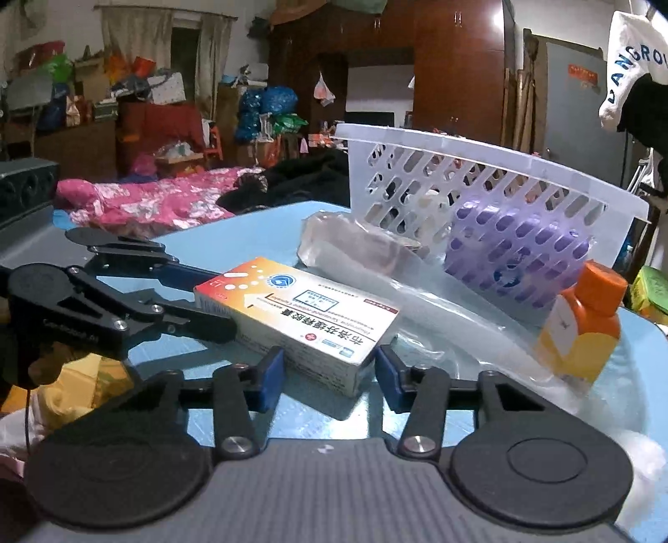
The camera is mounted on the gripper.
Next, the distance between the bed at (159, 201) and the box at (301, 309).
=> around 4.5 feet
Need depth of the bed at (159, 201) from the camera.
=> around 4.1 feet
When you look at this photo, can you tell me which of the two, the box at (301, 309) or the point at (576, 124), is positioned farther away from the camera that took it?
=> the point at (576, 124)
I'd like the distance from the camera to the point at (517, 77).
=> around 6.0 feet
